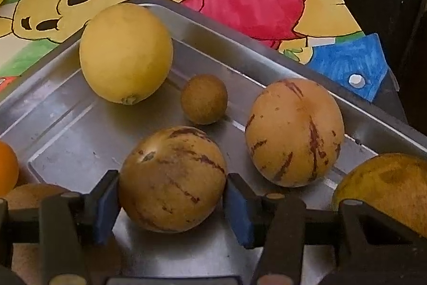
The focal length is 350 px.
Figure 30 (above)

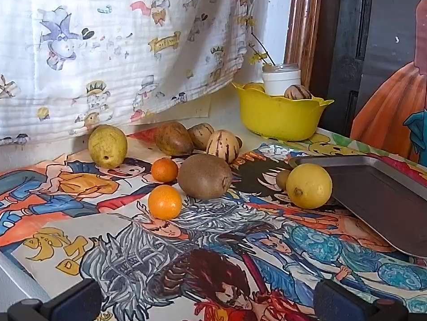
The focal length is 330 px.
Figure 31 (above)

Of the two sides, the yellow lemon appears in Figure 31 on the right.
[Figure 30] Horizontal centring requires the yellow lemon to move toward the right.
